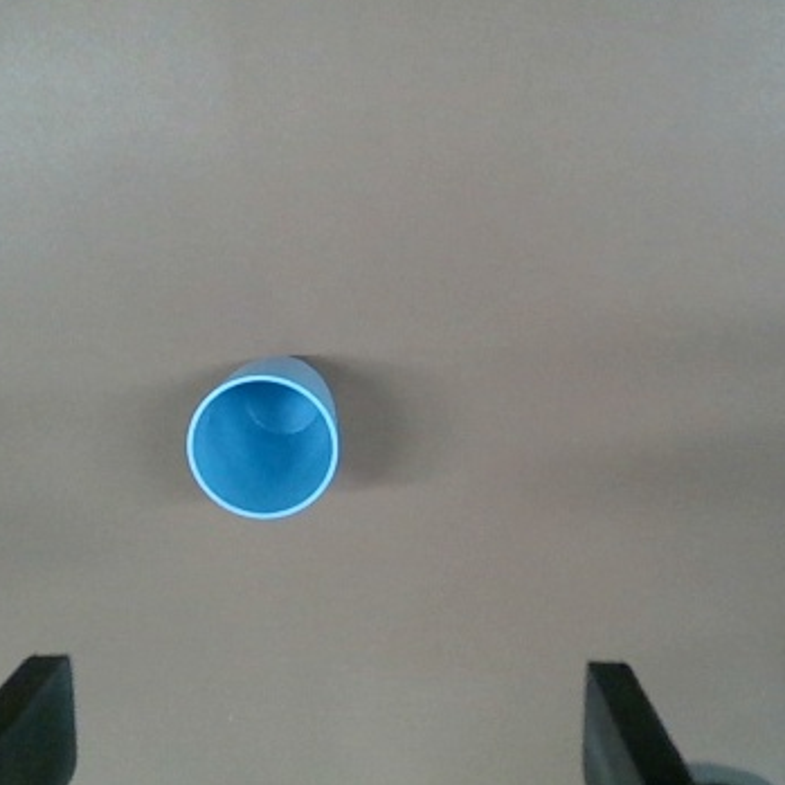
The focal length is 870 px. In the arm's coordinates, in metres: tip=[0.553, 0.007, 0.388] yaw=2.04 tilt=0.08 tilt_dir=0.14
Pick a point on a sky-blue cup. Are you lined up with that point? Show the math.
Sky-blue cup: at (262, 441)
Where the gripper would land: (388, 340)
Gap right in the image ≈ -0.077 m
Gap up in the image ≈ -0.059 m
Image right, in the arm's axes = (cos(yaw), sin(yaw)) = (cos(2.04), sin(2.04)) = (-0.452, 0.892)
Image up, in the arm's axes = (-sin(yaw), cos(yaw)) = (-0.892, -0.452)
Move = gap right · image right + gap up · image up = -0.077 · (-0.452, 0.892) + (-0.059) · (-0.892, -0.452) = (0.087, -0.042) m
Target = tip + move = (0.553, 0.007) + (0.087, -0.042) = (0.640, -0.035) m
Distance to move = √(0.087² + (-0.042)²) = 0.097 m
Lined up (within 0.02 m)? 0.097 ≥ 0.02, so no
